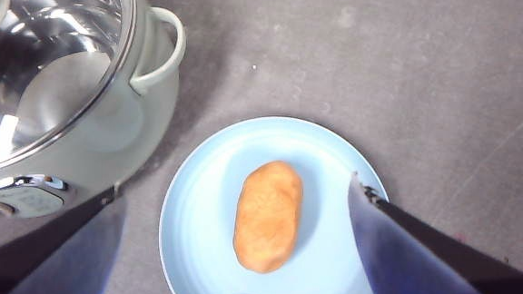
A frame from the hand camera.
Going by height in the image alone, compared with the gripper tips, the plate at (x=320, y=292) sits lower.
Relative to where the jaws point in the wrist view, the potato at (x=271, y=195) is 0.104 metres down.
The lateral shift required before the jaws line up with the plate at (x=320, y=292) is 0.012 metres right.
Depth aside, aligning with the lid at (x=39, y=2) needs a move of 0.200 metres left and 0.028 metres up.
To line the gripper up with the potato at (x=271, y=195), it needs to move 0.026 metres right.
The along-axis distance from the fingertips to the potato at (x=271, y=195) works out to 0.163 metres.
